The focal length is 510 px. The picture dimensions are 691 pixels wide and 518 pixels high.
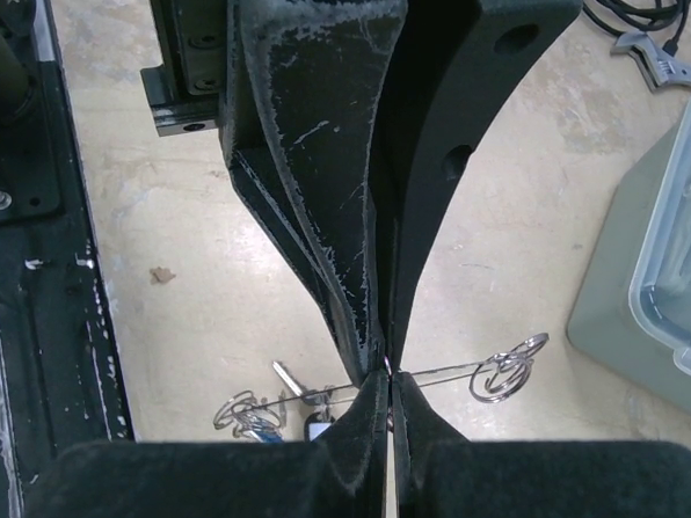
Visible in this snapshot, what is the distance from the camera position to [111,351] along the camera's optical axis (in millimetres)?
347

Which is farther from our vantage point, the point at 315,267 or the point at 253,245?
the point at 253,245

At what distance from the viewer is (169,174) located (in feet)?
1.303

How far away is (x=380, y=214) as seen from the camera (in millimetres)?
121

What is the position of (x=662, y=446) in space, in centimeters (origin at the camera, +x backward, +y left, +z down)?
(-3.2, -2.2, 1.3)

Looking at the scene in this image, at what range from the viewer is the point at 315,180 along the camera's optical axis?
9.8 centimetres

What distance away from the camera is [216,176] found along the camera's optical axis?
40.2cm

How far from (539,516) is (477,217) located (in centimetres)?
40.6

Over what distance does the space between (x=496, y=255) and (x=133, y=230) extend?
0.918 feet

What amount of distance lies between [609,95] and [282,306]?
1.284 ft

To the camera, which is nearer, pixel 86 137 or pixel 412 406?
pixel 412 406

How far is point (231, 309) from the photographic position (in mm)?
368

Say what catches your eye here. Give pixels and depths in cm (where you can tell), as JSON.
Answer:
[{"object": "keys", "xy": [290, 379], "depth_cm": 35.5}, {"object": "keyring", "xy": [501, 378]}]

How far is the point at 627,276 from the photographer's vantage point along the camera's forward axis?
0.305 metres

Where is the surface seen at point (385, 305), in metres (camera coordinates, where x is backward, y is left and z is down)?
(-0.134, -0.011, 0.012)

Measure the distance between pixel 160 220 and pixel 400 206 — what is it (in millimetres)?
309

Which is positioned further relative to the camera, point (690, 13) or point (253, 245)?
point (690, 13)

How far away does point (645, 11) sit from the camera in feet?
1.710
